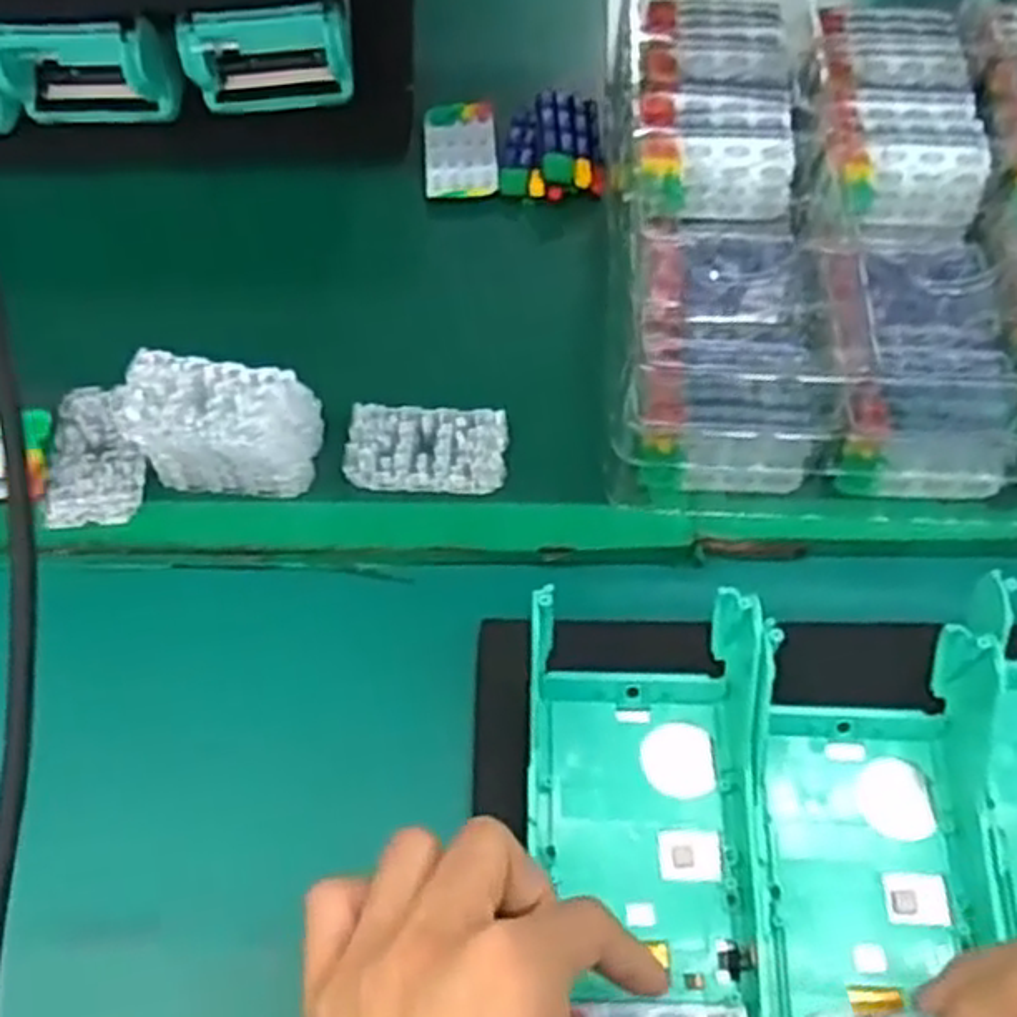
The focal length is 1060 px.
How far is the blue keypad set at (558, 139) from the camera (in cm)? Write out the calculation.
Edge pixels: (551, 90), (551, 202)
True size ≈ 5.7 cm
Size in the image = 202 - 90 = 112 px
Depth = focal length × true size / size in the image = 1060 × 5.7 / 112 = 53.9 cm
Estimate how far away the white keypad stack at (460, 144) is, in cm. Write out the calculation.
Edge pixels: (460, 103), (460, 200)
True size ≈ 5.1 cm
Size in the image = 200 - 103 = 97 px
Depth = focal length × true size / size in the image = 1060 × 5.1 / 97 = 55.7 cm
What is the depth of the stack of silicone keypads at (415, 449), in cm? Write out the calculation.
Edge pixels: (344, 447), (505, 454)
True size ≈ 6.9 cm
Size in the image = √((505 - 344)² + (454 - 447)²) = 161 px
Depth = focal length × true size / size in the image = 1060 × 6.9 / 161 = 45.4 cm
